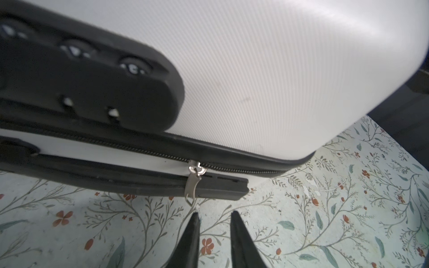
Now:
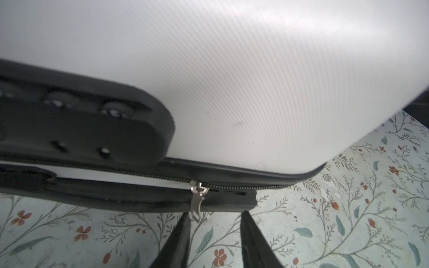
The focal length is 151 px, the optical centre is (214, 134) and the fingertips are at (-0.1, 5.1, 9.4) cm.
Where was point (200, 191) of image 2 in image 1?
[198, 171]
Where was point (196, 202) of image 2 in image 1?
[191, 184]
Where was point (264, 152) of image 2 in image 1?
[263, 132]
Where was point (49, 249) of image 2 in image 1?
[23, 233]
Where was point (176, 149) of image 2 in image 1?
[180, 124]
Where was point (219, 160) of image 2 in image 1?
[220, 139]
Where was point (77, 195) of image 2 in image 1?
[65, 171]
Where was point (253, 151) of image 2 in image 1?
[254, 131]
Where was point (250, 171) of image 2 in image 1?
[248, 153]
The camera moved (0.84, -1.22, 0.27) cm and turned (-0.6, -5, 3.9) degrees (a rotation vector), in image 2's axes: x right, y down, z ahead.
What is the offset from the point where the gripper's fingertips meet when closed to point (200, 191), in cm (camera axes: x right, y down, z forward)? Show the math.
In image 1: (198, 171)
Lens distortion: small
Without the rotation = (198, 171) rotated by (0.6, 5, -3.9) degrees = (214, 170)
Shift in y = 170 - 191 = -21 px
Pixels from centre = 170 - 134 = 36 px
Depth = (focal length * move down - pixels from centre * move ahead) / shift = (151 * (-1.22) - 36 * 0.27) / (-21) = (-184.22 - 9.72) / (-21) = -193.94 / (-21) = 9.2 cm
Right of the camera ~ -0.9 cm
Down from the camera ~ 3.3 cm
Offset = (right, down, depth) - fingertips = (-0.9, 3.3, 9.2) - (-0.1, 5.1, 9.4) = (-0.8, -1.8, -0.2) cm
Between the fingers? maybe
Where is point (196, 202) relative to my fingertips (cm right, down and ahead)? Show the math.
In image 1: (191, 184)
Lens distortion: small
Without the rotation = (191, 184) rotated by (0.6, 5, -3.9) degrees = (208, 183)
Shift in y = 183 - 202 = -19 px
Pixels from centre = 183 - 134 = 49 px
Depth = (focal length * move down - pixels from centre * move ahead) / shift = (151 * (-1.22) - 49 * 0.27) / (-19) = (-184.22 - 13.23) / (-19) = -197.45 / (-19) = 10.4 cm
Right of the camera ~ -1.3 cm
Down from the camera ~ 4.4 cm
Offset = (right, down, depth) - fingertips = (-1.3, 4.4, 10.4) - (-0.1, 5.1, 9.4) = (-1.2, -0.7, 1.0) cm
Between the fingers? maybe
